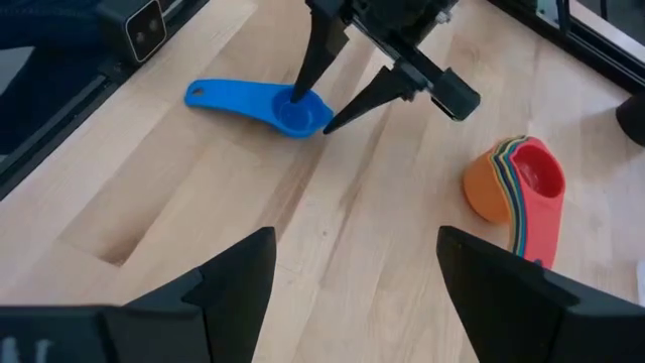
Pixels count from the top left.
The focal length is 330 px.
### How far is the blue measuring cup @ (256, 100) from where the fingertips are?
213 mm

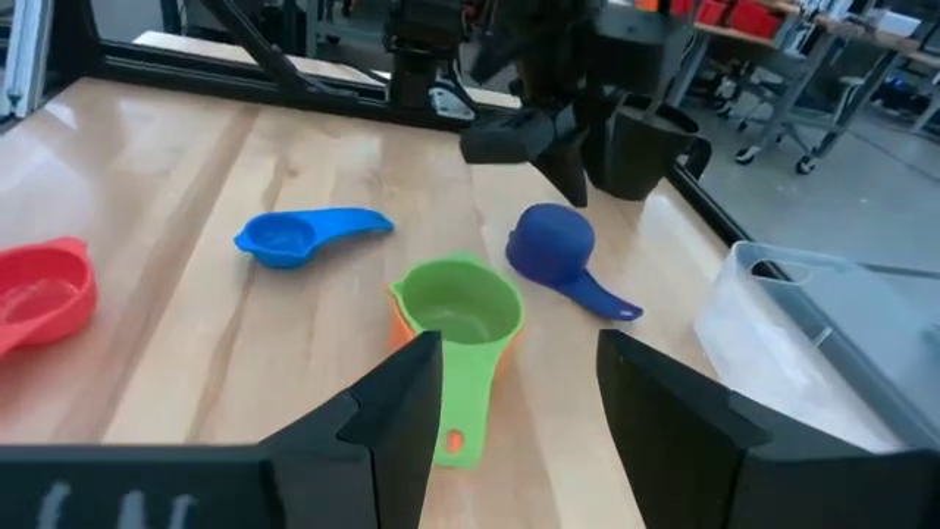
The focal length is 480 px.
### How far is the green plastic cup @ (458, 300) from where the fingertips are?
211 mm

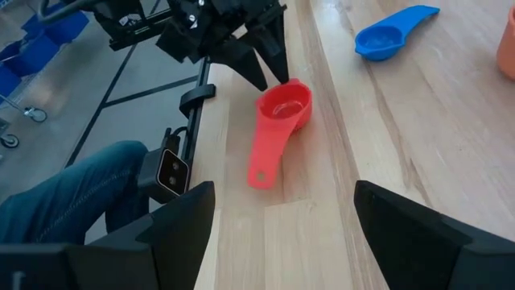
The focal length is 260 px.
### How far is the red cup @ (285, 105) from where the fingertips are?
203 mm

